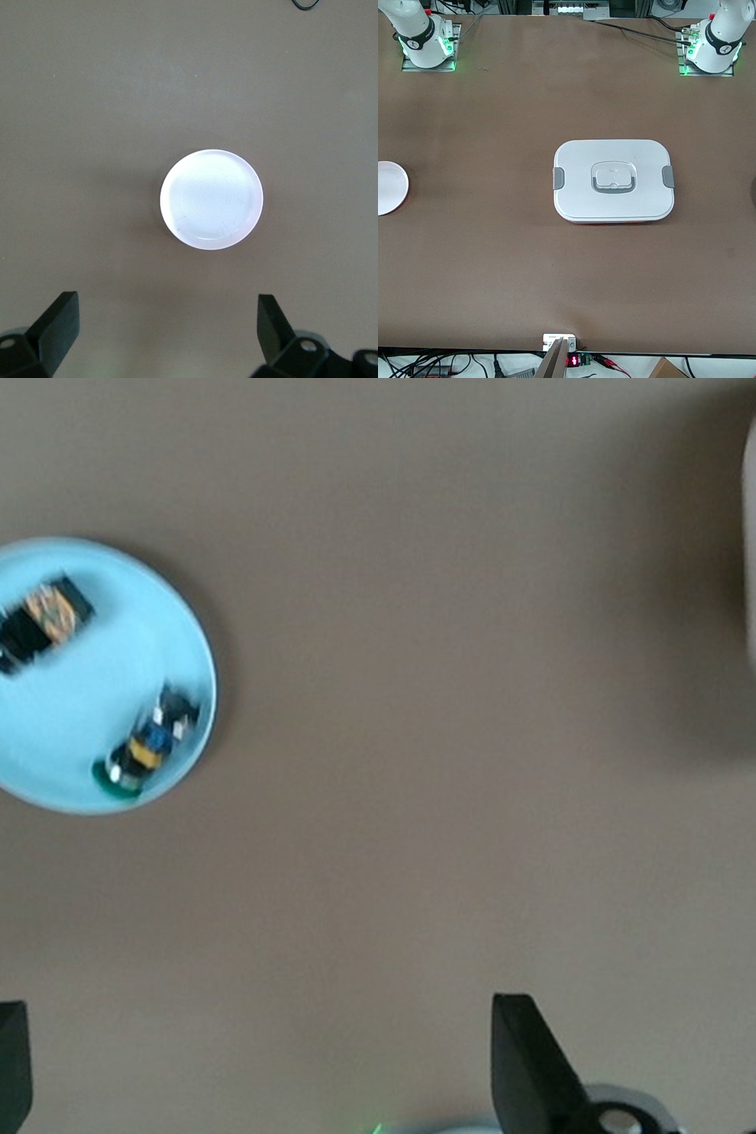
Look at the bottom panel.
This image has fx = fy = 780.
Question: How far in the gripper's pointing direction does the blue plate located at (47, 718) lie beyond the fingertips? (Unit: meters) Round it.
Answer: 0.37

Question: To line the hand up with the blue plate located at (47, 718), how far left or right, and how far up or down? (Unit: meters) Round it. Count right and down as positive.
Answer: [-0.17, -0.03]

